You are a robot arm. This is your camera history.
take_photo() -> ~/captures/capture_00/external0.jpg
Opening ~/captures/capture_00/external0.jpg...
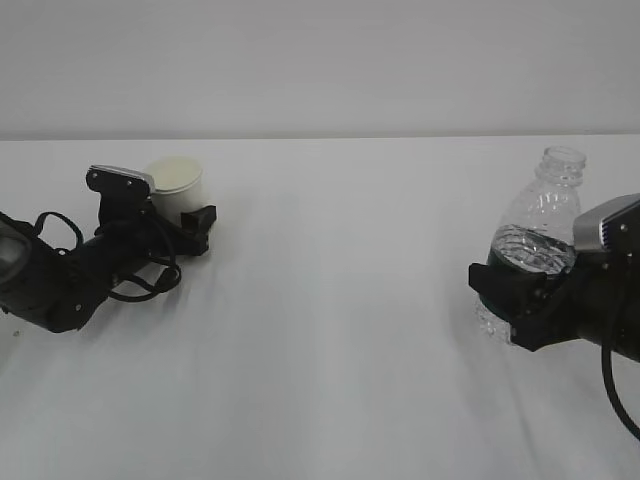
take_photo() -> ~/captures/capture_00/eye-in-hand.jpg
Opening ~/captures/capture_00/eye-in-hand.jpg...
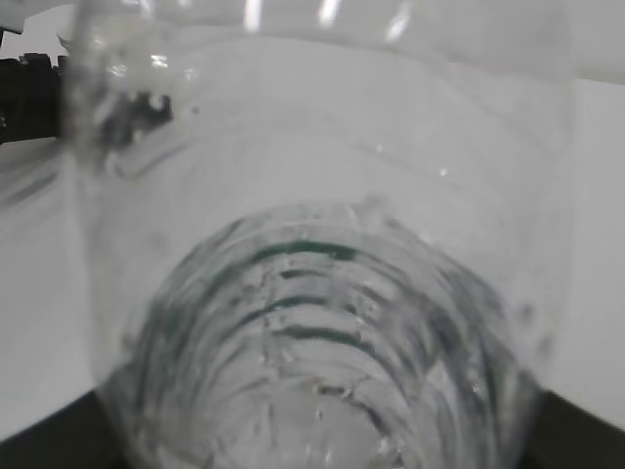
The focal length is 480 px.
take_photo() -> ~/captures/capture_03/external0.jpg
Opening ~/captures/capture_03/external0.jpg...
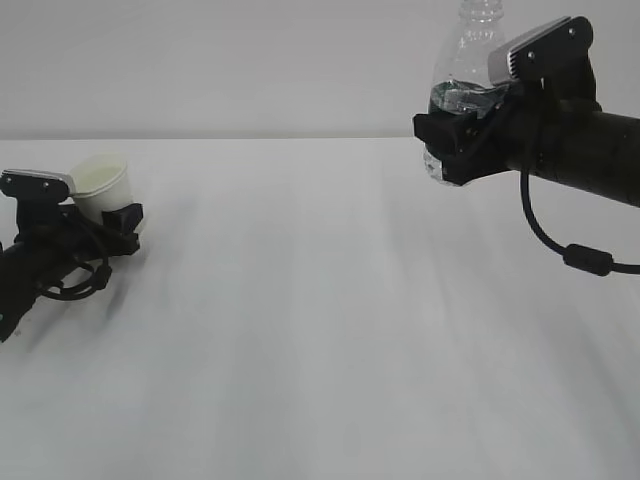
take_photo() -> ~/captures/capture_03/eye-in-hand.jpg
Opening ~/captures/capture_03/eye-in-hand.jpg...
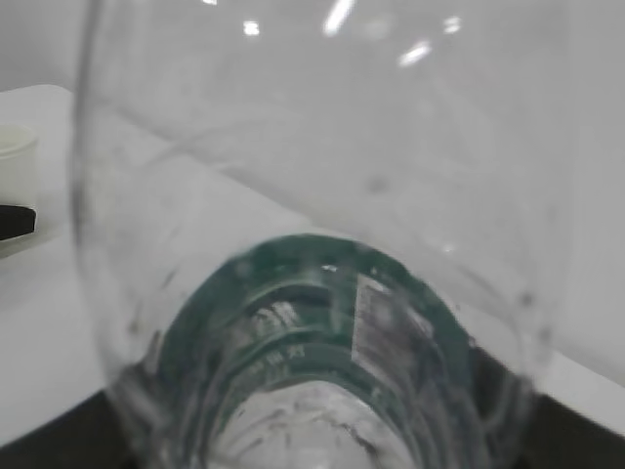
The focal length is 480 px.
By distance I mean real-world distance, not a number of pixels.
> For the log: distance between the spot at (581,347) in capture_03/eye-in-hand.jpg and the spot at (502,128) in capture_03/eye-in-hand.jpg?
Roughly 19.9 cm.
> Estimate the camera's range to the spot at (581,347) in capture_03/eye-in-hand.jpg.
Roughly 40.9 cm.
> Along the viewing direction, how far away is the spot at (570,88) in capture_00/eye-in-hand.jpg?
Roughly 41.3 cm.
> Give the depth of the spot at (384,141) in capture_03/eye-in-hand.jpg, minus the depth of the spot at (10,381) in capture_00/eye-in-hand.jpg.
18.6 cm.
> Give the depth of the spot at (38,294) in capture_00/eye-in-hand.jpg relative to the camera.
Roughly 30.0 cm.
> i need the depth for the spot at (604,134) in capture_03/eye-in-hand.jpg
Roughly 33.2 cm.
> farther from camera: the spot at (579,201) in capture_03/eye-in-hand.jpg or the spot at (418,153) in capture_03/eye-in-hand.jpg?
The spot at (418,153) in capture_03/eye-in-hand.jpg.
